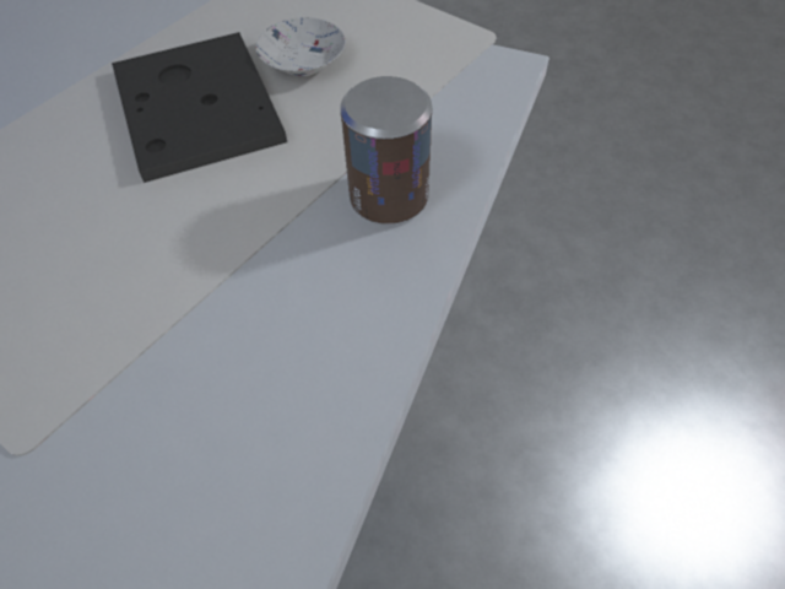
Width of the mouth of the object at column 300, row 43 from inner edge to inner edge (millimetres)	95
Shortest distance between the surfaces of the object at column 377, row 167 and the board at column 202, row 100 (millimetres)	89
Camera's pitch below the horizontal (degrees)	55
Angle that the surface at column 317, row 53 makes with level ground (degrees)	0
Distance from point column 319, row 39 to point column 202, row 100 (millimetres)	155
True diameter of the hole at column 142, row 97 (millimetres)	16
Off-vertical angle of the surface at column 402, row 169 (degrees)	0
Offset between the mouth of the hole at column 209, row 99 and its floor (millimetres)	7
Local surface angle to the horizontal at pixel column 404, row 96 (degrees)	0
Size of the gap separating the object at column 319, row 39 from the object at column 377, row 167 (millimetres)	140
